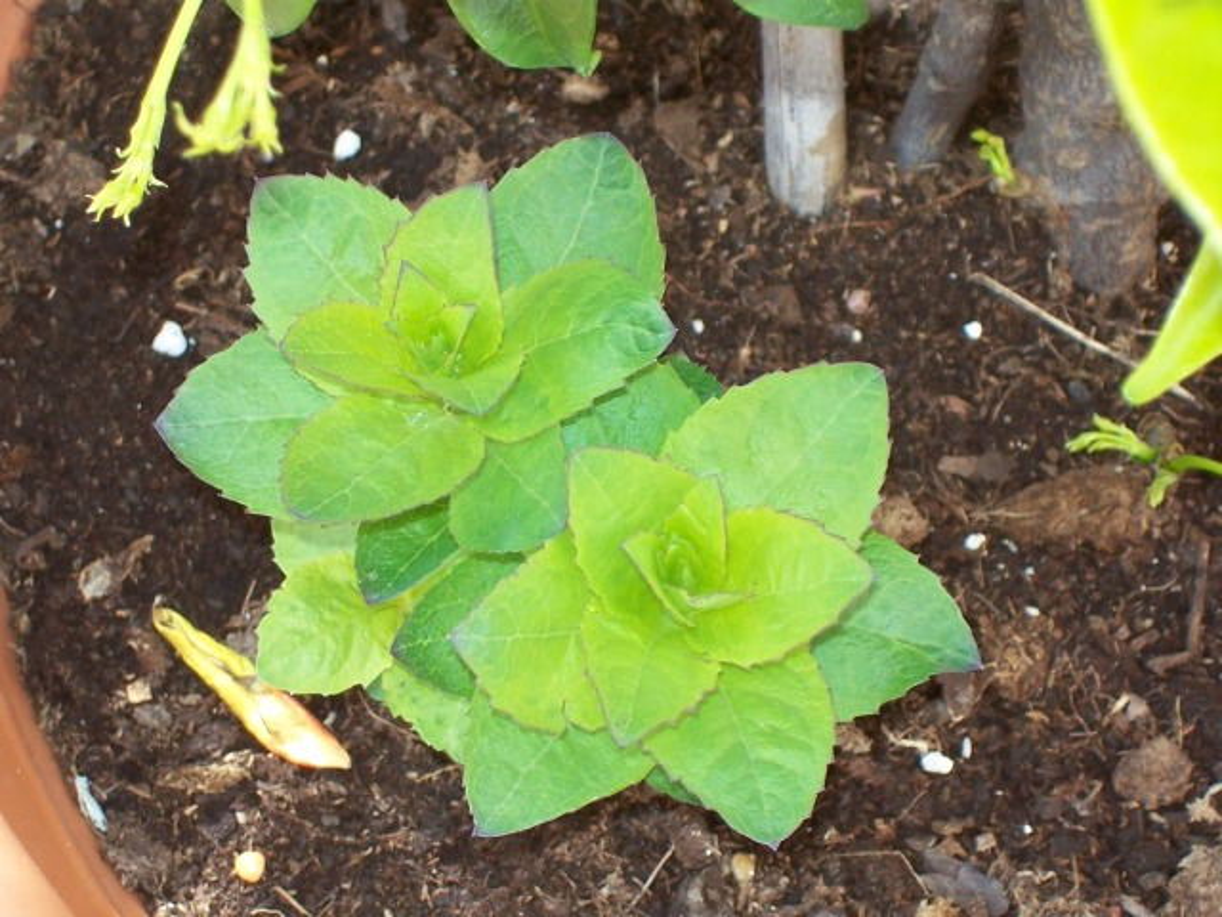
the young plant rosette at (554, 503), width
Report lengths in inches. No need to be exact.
4
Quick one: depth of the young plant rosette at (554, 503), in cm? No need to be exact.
37
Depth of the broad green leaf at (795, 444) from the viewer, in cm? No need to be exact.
38
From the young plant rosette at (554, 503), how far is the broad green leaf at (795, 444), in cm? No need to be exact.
4
